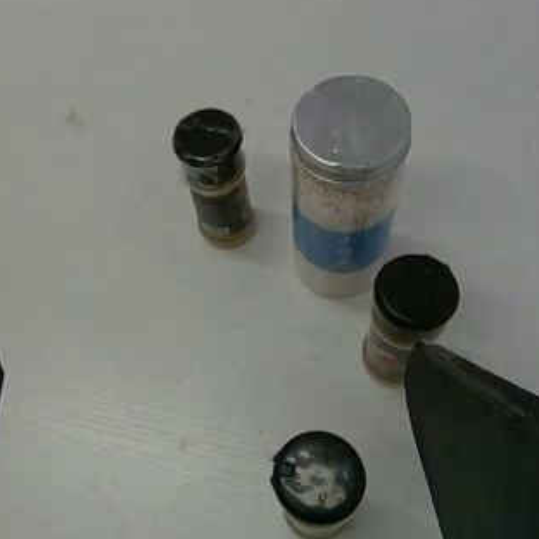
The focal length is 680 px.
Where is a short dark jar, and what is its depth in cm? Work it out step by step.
Location: (215, 175)
Opposite edges: (185, 182), (246, 173)
Span in pixels = √((246 − 185)² + (182 − 173)²) = 62 px
Real span ≈ 3.7 cm
Distance from the camera = focal length × real span ÷ span in pixels = 680 × 3.7 ÷ 62 = 40.6 cm
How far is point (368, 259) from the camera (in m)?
0.403
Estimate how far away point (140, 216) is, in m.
0.493
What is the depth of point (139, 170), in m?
0.511
